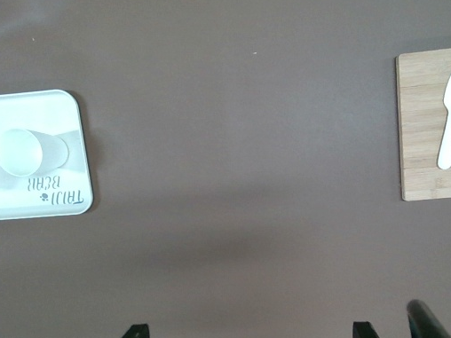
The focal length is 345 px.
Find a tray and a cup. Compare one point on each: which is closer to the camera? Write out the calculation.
Tray: at (41, 206), depth: about 63.1 cm
Cup: at (19, 151), depth: about 55.4 cm
Depths: 55.4 < 63.1
Closer to the camera: cup
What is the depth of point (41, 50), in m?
0.587
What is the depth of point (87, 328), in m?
0.665
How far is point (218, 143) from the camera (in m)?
0.596
